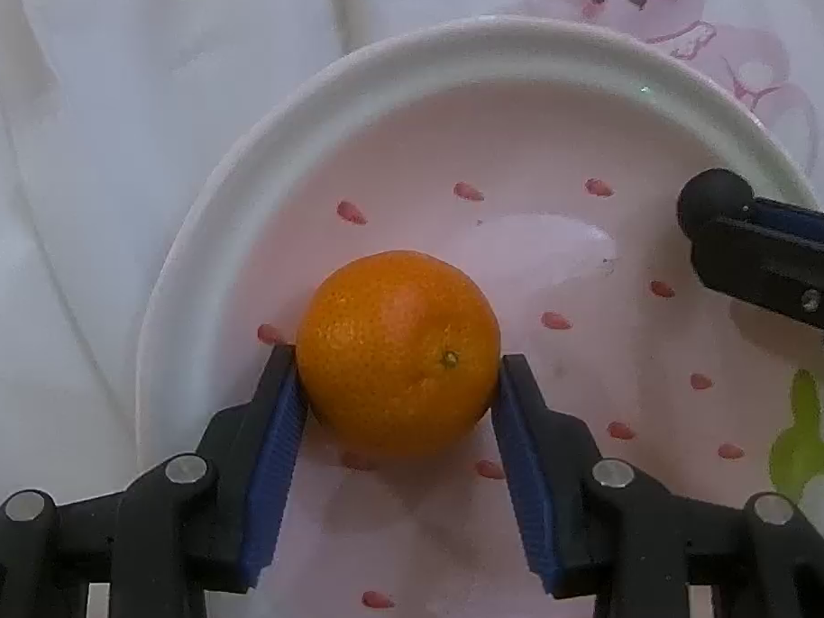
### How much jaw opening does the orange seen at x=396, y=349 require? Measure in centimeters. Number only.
4.2

